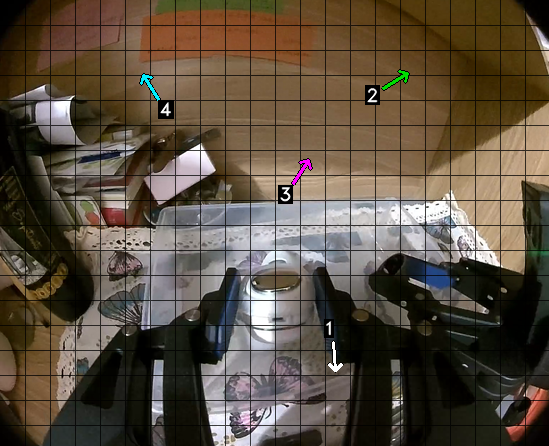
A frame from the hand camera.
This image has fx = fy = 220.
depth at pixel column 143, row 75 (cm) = 17.8
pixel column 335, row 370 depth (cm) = 15.3
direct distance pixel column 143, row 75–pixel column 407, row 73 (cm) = 37.2
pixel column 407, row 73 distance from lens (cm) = 23.8
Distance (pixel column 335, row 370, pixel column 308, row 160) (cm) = 27.3
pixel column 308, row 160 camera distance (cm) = 31.5
